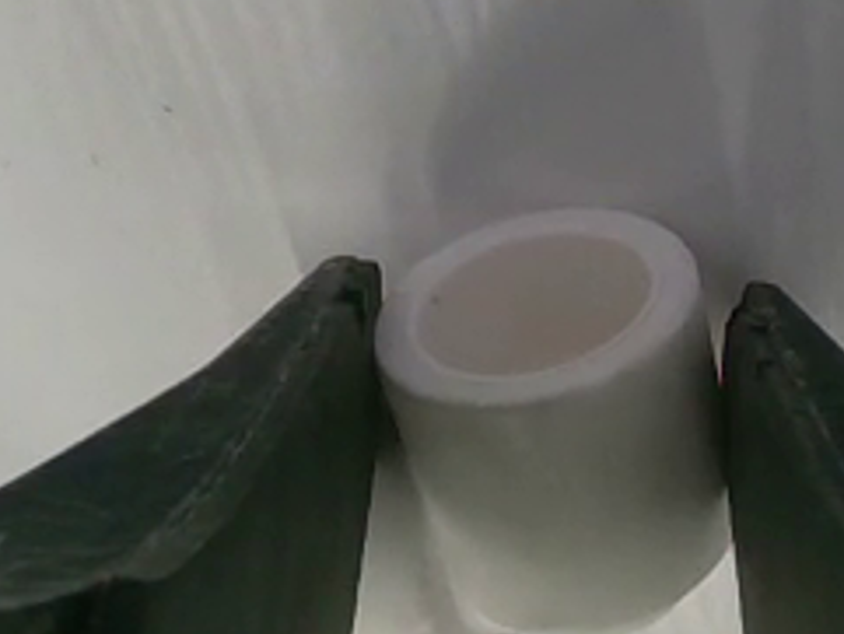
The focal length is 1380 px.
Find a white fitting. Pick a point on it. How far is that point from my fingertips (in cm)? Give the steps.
Where the fingertips would meet: at (550, 311), depth ≈ 14.9 cm
White fitting: at (506, 320), depth ≈ 14.5 cm
Ahead = object depth − fingertip depth = 14.5 − 14.9 = -0.4 cm
Right of the fingertips ≈ -0.5 cm
Down from the fingertips ≈ 0.0 cm
Distance = √(ahead² + right² + down²) = √((-0.4)² + (-0.5)² + 0.0²) = 0.6 cm
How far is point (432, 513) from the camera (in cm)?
13.4
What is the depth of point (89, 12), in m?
0.159
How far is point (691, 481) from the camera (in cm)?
13.3
